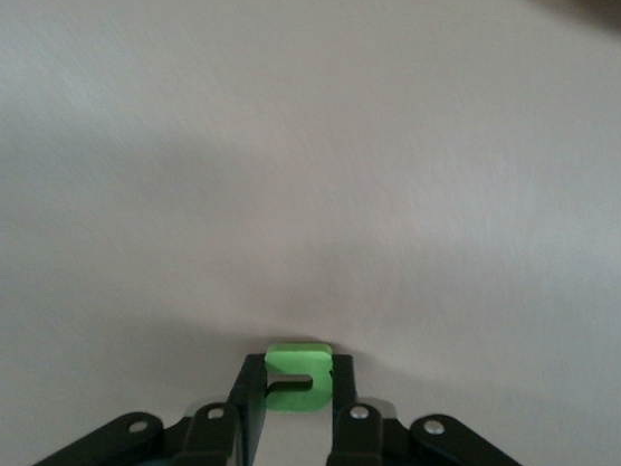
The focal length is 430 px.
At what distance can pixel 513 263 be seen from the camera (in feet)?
0.535

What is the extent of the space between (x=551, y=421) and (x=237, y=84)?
7.01 inches

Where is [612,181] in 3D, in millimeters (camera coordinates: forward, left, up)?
(161, -116, 20)

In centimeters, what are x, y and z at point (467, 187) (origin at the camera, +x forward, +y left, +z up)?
(16.0, -5.9, 1.7)

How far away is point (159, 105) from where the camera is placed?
155 millimetres

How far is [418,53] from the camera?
0.155m

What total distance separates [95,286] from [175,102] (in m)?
0.073

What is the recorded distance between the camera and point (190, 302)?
161 millimetres

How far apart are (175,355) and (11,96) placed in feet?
0.355

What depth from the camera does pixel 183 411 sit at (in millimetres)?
164

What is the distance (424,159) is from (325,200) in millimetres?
40

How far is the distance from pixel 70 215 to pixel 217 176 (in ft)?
0.178

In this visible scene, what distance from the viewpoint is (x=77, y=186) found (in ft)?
0.513

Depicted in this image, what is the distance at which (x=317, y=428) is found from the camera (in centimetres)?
16.7

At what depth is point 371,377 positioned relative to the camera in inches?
6.51

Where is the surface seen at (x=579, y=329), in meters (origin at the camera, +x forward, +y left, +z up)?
(0.166, -0.106, -0.038)

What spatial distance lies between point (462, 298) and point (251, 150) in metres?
0.097

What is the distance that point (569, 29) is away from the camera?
156 mm
